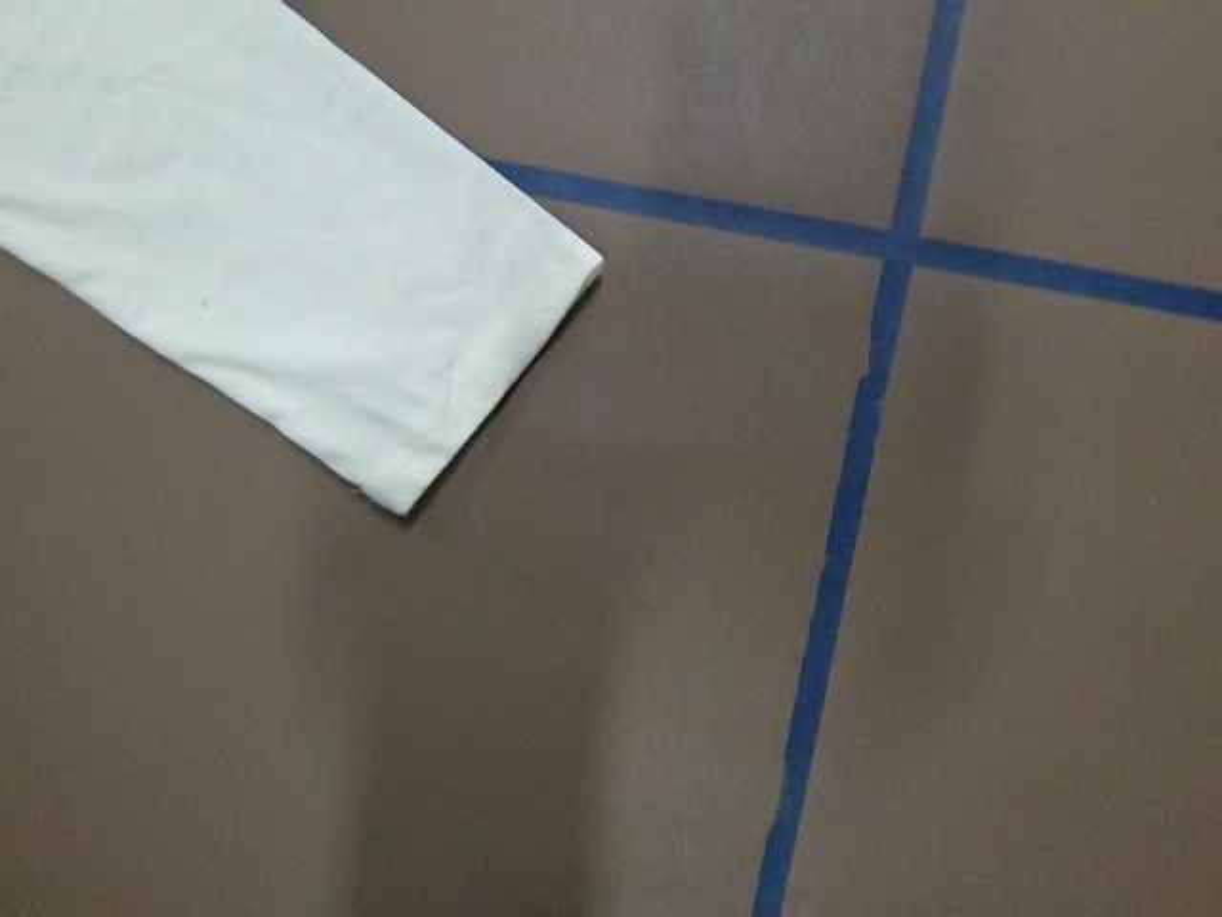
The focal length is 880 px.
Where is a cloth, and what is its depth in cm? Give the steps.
Position in the image: (214, 176)
Edges: (155, 348), (350, 60)
Size in pixels = sqrt((350 - 155)^2 + (348 - 60)^2) = 348 px
Real size: about 12.6 cm
Depth = focal length * real size / size in pixels = 880 * 12.6 / 348 = 31.9 cm
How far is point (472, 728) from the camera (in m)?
0.321
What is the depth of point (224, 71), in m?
0.321
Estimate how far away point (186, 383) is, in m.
0.327
